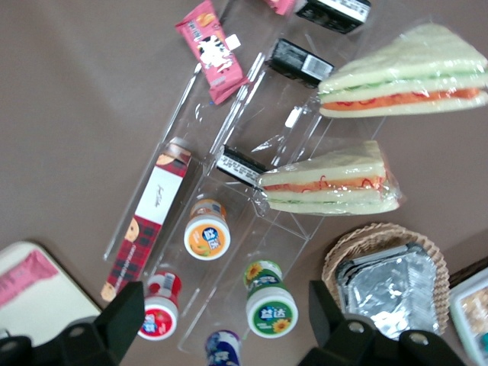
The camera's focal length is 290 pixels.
Operator: If they were exactly equal in size, which would fill less of the frame: the pink snack bar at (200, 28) or the sandwich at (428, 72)?
Robot: The pink snack bar
Operator: Taking the pink snack bar as zero, is the gripper's sideways error toward the camera's right or left?
Robot: Right
Operator: If the pink snack bar is towed to the left on screen, is it being pulled toward the sandwich?
Robot: No
Operator: For a time-of-flight sensor at the lens, would the pink snack bar or the sandwich return its echo later? Answer the pink snack bar or the sandwich.
Robot: The pink snack bar
Operator: Which side edge of the image is the sandwich not close to, left or right?
Robot: Left
